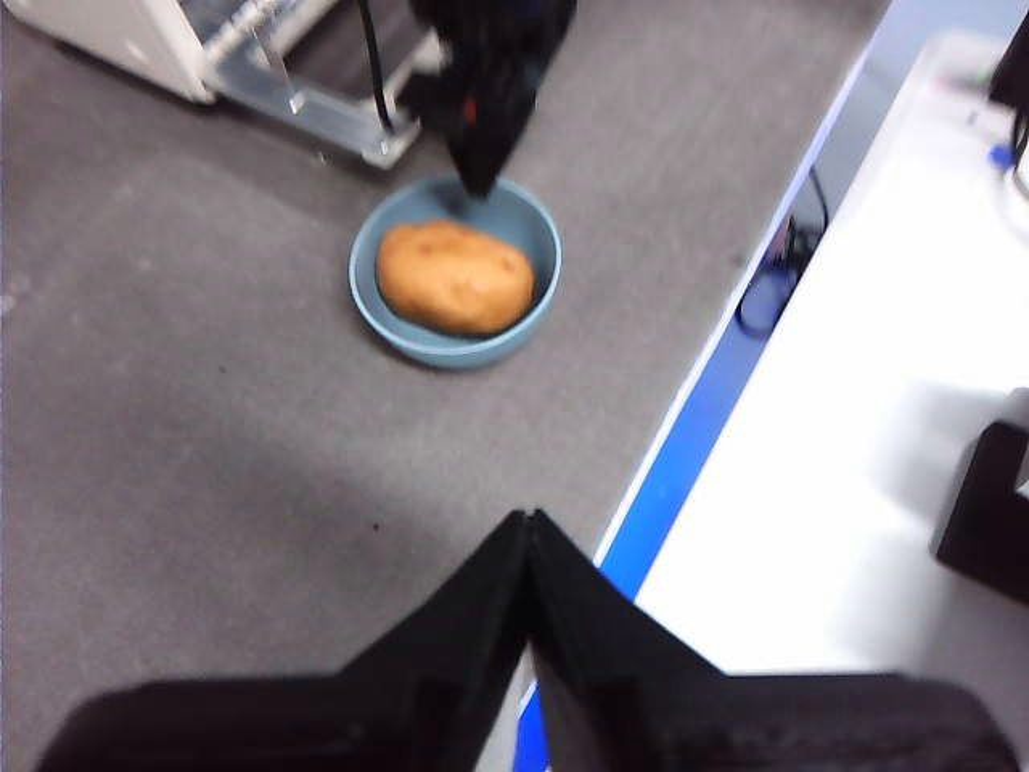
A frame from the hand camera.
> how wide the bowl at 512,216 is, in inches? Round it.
5
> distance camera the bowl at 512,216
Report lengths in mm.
438
